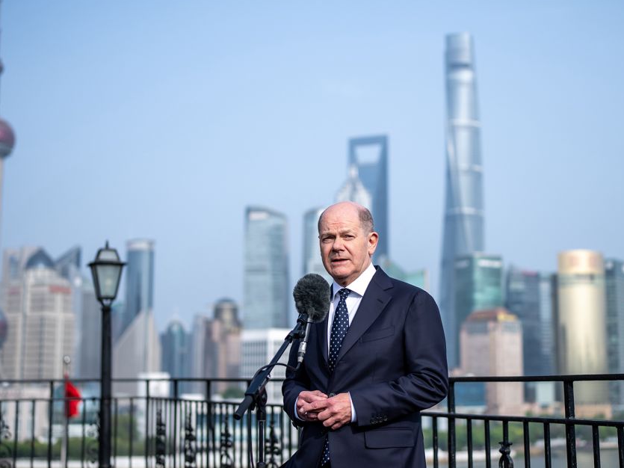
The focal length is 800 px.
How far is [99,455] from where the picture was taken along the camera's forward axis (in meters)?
7.41

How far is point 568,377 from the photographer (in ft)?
10.3

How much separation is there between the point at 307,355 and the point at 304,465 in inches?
16.7

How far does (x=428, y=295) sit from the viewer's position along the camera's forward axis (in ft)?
8.96

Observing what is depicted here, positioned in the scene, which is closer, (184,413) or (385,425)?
(385,425)

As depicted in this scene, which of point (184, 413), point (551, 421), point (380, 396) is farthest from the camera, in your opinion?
point (184, 413)

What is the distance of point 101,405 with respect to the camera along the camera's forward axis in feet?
24.9

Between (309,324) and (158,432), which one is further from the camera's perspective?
(158,432)

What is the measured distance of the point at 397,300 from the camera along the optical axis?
109 inches

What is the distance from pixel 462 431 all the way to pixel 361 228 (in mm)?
74817

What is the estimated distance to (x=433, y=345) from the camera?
2701mm

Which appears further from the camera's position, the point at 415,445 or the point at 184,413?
the point at 184,413

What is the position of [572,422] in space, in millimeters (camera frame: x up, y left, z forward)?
(-715, -991, 2993)

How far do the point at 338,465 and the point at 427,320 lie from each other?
564mm

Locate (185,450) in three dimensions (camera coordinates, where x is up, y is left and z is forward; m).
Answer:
(-1.78, 1.03, 6.66)

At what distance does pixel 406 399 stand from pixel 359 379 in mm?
196

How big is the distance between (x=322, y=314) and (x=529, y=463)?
129 cm

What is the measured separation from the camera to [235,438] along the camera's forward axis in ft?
17.0

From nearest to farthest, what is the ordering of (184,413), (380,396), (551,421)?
(380,396) < (551,421) < (184,413)

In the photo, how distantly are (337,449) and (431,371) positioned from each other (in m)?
0.40

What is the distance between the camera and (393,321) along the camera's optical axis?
108 inches

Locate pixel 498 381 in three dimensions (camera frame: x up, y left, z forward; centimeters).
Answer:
(-67, -84, 356)

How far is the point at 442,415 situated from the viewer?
3.77 m
